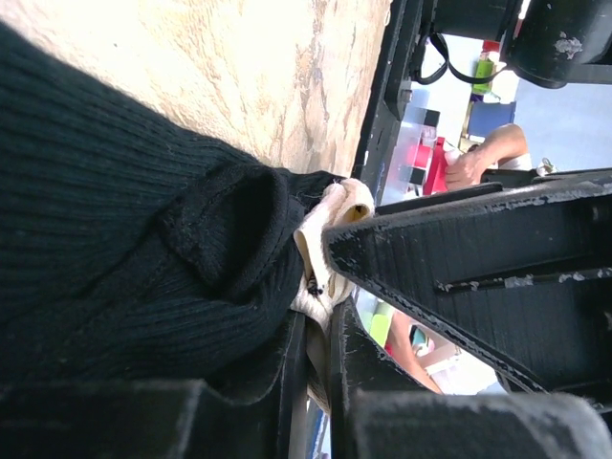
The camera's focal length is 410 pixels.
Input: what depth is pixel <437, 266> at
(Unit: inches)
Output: 4.6
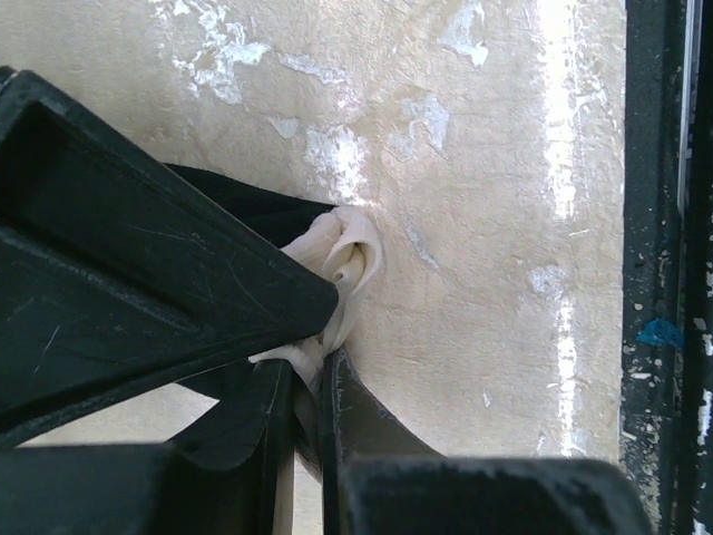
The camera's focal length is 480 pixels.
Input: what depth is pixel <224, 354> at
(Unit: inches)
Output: 4.3
